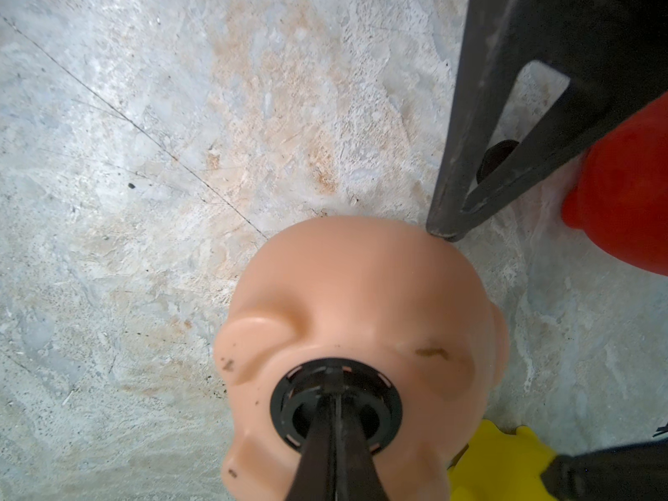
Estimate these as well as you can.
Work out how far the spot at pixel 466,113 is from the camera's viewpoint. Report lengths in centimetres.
7.7
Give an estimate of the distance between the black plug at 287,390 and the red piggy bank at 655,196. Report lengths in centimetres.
18.6
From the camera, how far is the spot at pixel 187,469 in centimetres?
20.6
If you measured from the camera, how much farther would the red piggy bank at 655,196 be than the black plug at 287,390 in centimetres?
4.2
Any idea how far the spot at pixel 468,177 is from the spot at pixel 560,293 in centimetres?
20.2
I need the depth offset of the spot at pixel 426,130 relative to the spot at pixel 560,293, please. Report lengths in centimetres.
-5.9
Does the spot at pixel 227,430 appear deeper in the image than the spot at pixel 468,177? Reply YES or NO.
YES
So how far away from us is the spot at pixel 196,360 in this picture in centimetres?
18.3
